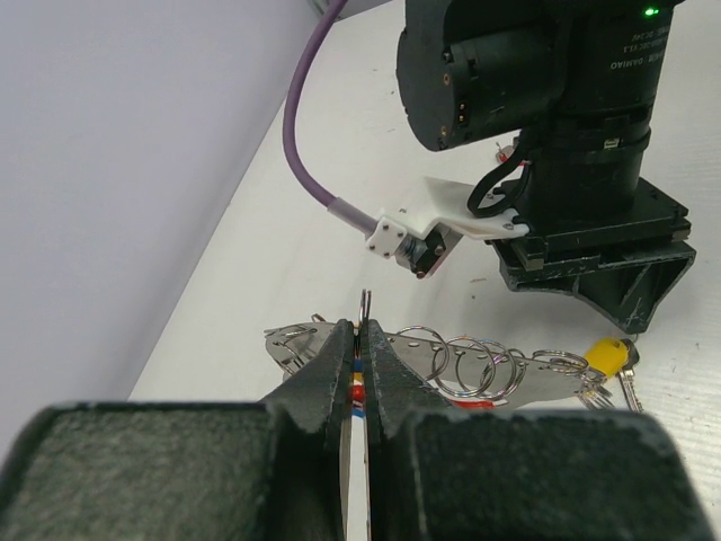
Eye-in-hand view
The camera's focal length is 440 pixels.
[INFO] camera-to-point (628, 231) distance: 225 millimetres
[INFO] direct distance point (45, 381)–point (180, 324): 180 millimetres
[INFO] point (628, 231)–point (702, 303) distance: 119 millimetres
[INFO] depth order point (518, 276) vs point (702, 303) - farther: Point (702, 303)
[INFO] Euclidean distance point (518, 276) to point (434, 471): 226 millimetres
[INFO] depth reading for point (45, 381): 575 millimetres
